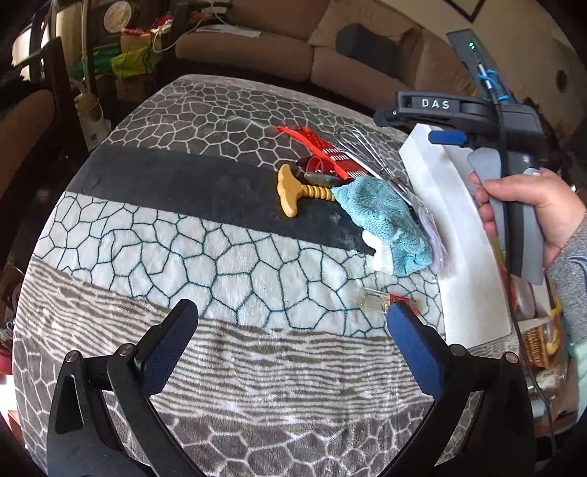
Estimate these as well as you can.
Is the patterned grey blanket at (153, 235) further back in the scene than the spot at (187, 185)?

No.

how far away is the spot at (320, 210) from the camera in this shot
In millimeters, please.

About 262 mm.

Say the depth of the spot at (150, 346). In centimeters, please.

About 6.8 cm.

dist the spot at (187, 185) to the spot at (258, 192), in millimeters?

About 81 mm.

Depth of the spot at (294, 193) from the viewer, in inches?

About 9.8 in.

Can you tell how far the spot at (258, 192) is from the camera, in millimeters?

About 250 mm.

